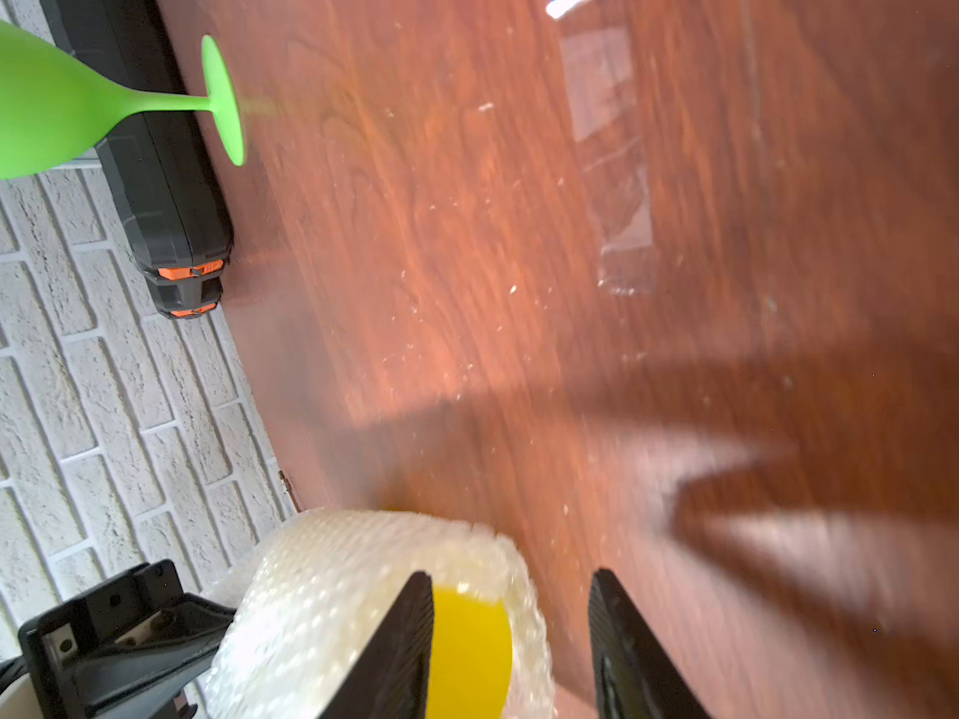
Q: left or right of the gripper, the green goblet?
[A] right [B] left
A: [B]
Q: Teleop check — nudging the hand 93 mm forward, would it still be short of the green goblet?
[A] Yes [B] No
A: [A]
Q: Homework: in the wrist camera image, how far above or below the gripper axis is the green goblet?
[A] down 103 mm [B] up 103 mm
A: [B]
